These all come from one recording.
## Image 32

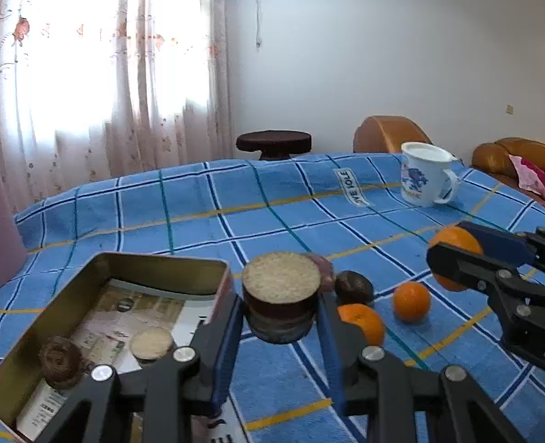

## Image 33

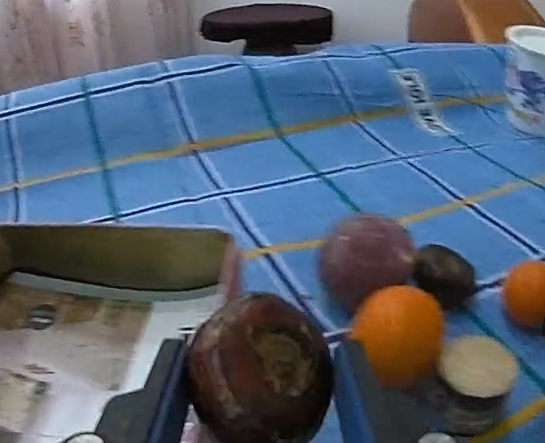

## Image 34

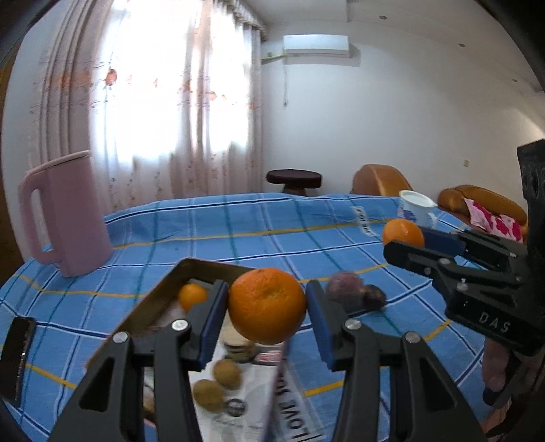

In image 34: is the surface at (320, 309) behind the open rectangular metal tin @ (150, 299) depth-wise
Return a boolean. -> false
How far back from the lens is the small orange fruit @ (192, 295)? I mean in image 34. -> 21.5 centimeters
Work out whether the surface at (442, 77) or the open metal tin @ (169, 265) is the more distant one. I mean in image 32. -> the surface at (442, 77)
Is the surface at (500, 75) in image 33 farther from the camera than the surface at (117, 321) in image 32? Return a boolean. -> true
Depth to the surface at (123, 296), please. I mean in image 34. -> 23.2 centimeters
